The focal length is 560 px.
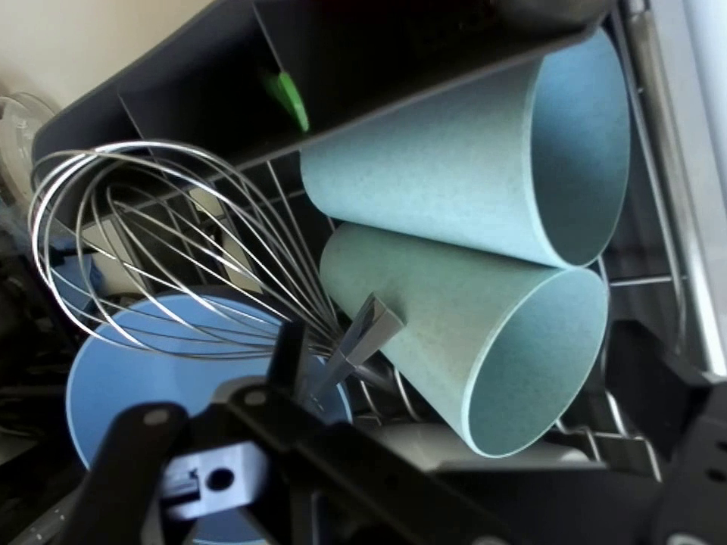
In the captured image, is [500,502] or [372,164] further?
[372,164]

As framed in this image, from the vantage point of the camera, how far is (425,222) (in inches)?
8.95

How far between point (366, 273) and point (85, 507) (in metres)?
0.193

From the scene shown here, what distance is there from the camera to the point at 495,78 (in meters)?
0.180

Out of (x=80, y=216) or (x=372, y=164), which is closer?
(x=372, y=164)

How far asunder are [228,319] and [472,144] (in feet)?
0.578

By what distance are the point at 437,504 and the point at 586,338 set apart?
0.204 metres

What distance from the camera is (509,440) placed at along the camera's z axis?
250mm

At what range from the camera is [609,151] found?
0.237 m

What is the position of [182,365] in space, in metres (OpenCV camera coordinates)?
(-0.125, 0.065, 0.381)

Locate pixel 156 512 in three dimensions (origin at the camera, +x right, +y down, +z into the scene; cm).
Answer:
(-3.2, 3.7, 8.6)

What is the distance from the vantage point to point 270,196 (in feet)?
1.232

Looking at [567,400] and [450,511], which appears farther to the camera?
[567,400]

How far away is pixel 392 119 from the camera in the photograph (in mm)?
219

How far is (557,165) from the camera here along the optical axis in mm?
241

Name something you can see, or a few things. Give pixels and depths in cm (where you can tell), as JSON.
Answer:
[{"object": "duller green-teal cup", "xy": [425, 303], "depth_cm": 23.3}, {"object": "wide blue bowl", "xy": [170, 372], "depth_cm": 37.9}, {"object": "whisk", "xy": [170, 250]}, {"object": "dish rack", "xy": [644, 281], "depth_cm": 26.8}, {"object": "blue cup", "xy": [441, 163], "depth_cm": 19.9}]

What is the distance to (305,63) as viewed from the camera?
0.203 m

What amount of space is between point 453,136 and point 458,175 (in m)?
0.014
